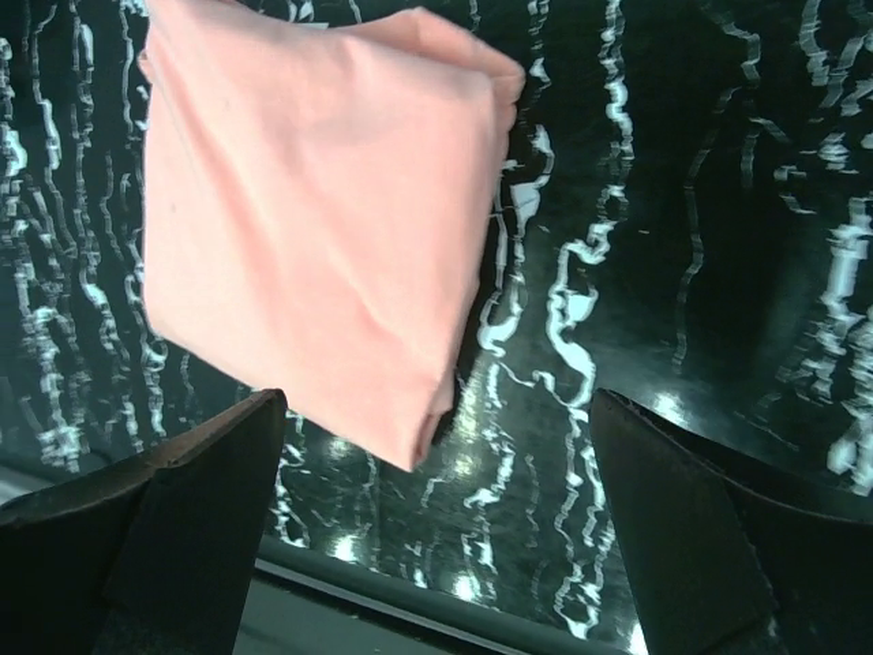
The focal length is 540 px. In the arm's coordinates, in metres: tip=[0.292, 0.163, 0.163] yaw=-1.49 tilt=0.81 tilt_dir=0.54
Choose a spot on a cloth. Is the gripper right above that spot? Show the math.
Cloth: pixel (322, 163)
Spot straight below the gripper: (558, 325)
Gap right in the image ≈ -0.109 m
Gap up in the image ≈ 0.084 m
Image right, in the arm's axes = (cos(yaw), sin(yaw)) = (cos(-1.49), sin(-1.49)) = (0.081, -0.997)
Image up, in the arm's axes = (-sin(yaw), cos(yaw)) = (0.997, 0.081)
Move = gap right · image right + gap up · image up = -0.109 · (0.081, -0.997) + 0.084 · (0.997, 0.081) = (0.075, 0.115) m
Goal = tip + move = (0.292, 0.163) + (0.075, 0.115) = (0.367, 0.278) m
Distance to move = √(0.075² + 0.115²) = 0.137 m
Lined up (within 0.02 m)? 0.137 ≥ 0.02, so no
